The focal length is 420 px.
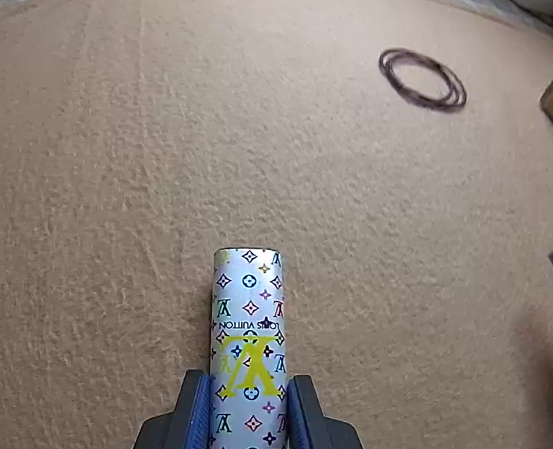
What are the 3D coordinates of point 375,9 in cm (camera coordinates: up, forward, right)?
(16.0, 27.5, 7.4)

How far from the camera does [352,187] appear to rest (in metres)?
0.179

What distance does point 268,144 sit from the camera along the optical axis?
0.184 meters

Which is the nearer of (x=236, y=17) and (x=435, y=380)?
(x=435, y=380)

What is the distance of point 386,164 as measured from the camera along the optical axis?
19.0cm

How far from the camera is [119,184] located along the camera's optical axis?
0.160 metres

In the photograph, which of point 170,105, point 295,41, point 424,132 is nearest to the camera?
point 170,105

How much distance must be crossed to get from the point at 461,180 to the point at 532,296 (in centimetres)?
6.7

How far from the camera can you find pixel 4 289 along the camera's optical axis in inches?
5.11

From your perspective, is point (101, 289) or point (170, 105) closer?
point (101, 289)

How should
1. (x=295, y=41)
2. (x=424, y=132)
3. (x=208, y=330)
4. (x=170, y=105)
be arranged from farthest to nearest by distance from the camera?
(x=295, y=41) > (x=424, y=132) > (x=170, y=105) > (x=208, y=330)

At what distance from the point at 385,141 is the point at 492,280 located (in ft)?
0.272

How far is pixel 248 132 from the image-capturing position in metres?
0.185

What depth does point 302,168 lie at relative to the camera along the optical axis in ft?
0.590

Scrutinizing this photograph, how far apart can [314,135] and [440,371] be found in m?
0.116

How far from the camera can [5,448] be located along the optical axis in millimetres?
101

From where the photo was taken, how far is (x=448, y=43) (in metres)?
0.271

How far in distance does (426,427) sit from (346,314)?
0.052 metres

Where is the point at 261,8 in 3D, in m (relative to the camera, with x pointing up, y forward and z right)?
(0.141, 0.247, -0.008)

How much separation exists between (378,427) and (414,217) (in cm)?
9.1

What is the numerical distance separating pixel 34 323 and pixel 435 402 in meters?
0.148

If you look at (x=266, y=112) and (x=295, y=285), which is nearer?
(x=295, y=285)

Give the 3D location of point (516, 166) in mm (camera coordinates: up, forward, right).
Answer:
(37, 213, 139)
